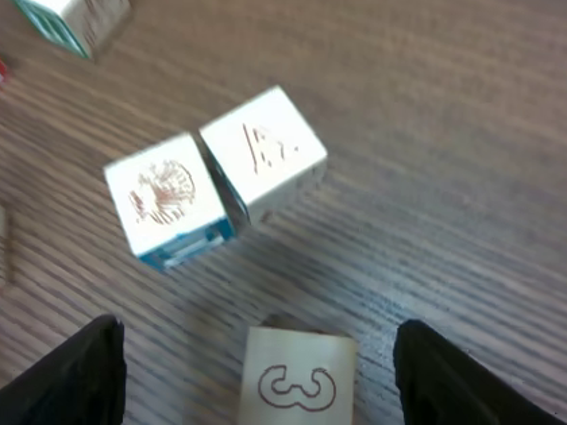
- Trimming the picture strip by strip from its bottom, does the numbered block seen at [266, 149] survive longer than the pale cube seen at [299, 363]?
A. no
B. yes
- B
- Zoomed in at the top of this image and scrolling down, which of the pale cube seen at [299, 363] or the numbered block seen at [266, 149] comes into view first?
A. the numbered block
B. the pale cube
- A
